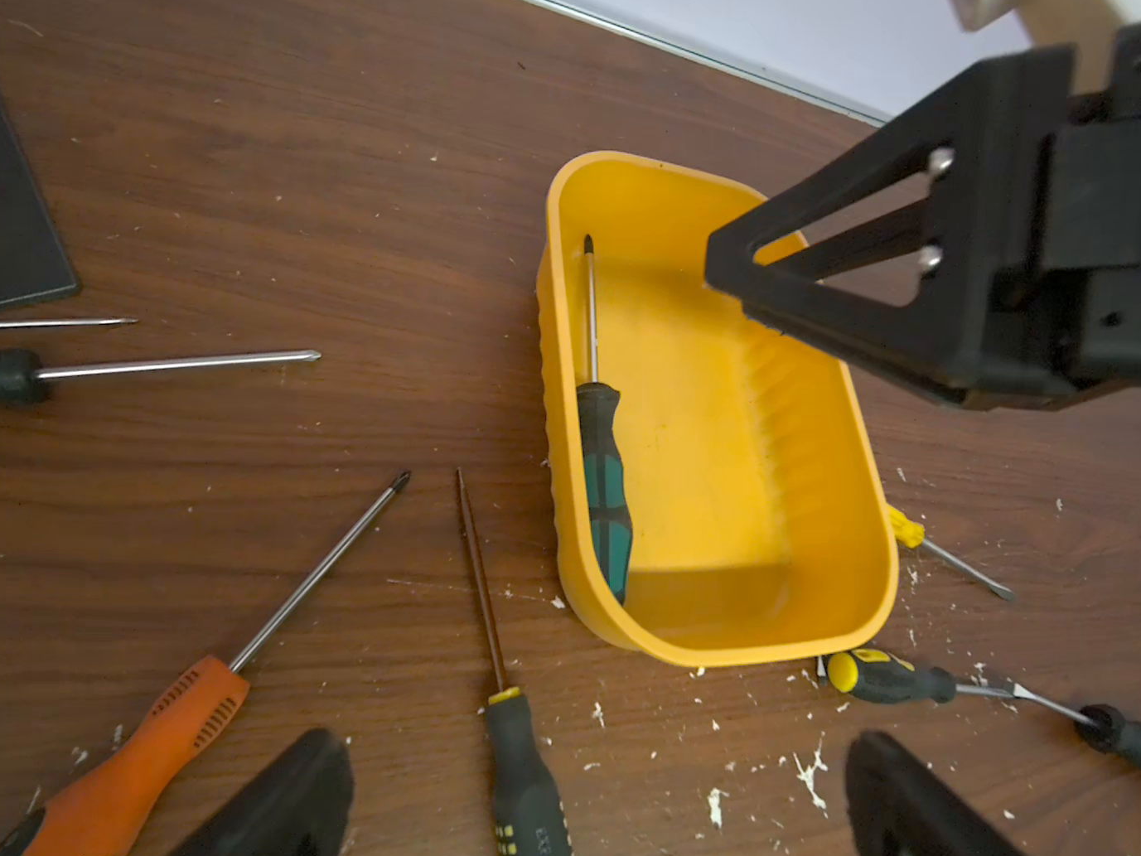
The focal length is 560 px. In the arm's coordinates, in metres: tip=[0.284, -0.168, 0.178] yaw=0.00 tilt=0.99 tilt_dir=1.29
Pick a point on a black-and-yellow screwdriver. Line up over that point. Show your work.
Black-and-yellow screwdriver: pixel (531, 819)
Spot straight below the gripper: (437, 726)
Gap right in the picture ≈ 0.034 m
Gap up in the picture ≈ -0.029 m
Picture right, in the arm's axes = (cos(yaw), sin(yaw)) = (cos(0.00), sin(0.00)) = (1.000, 0.000)
Picture up, in the arm's axes = (-sin(yaw), cos(yaw)) = (0.000, 1.000)
Move = gap right × picture right + gap up × picture up = 0.034 × (1.000, 0.000) + (-0.029) × (0.000, 1.000) = (0.034, -0.029) m
Goal = tip + move = (0.284, -0.168) + (0.034, -0.029) = (0.318, -0.197) m
Length of the move = √(0.034² + (-0.029)²) = 0.045 m
Already lined up (within 0.02 m)? 0.045 ≥ 0.02, so no
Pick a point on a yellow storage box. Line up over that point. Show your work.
Yellow storage box: pixel (763, 573)
Spot straight below the gripper: (437, 726)
Gap right in the picture ≈ 0.169 m
Gap up in the picture ≈ 0.070 m
Picture right, in the arm's axes = (cos(yaw), sin(yaw)) = (cos(0.00), sin(0.00)) = (1.000, 0.000)
Picture up, in the arm's axes = (-sin(yaw), cos(yaw)) = (0.000, 1.000)
Move = gap right × picture right + gap up × picture up = 0.169 × (1.000, 0.000) + 0.070 × (0.000, 1.000) = (0.169, 0.070) m
Goal = tip + move = (0.284, -0.168) + (0.169, 0.070) = (0.453, -0.098) m
Length of the move = √(0.169² + 0.070²) = 0.183 m
Already lined up (within 0.02 m)? 0.183 ≥ 0.02, so no
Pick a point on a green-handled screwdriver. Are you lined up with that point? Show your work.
Green-handled screwdriver: pixel (597, 397)
Spot straight below the gripper: (437, 726)
Gap right in the picture ≈ 0.059 m
Gap up in the picture ≈ 0.140 m
Picture right, in the arm's axes = (cos(yaw), sin(yaw)) = (cos(0.00), sin(0.00)) = (1.000, 0.000)
Picture up, in the arm's axes = (-sin(yaw), cos(yaw)) = (0.000, 1.000)
Move = gap right × picture right + gap up × picture up = 0.059 × (1.000, 0.000) + 0.140 × (0.000, 1.000) = (0.059, 0.140) m
Goal = tip + move = (0.284, -0.168) + (0.059, 0.140) = (0.343, -0.028) m
Length of the move = √(0.059² + 0.140²) = 0.152 m
Lined up (within 0.02 m)? 0.152 ≥ 0.02, so no
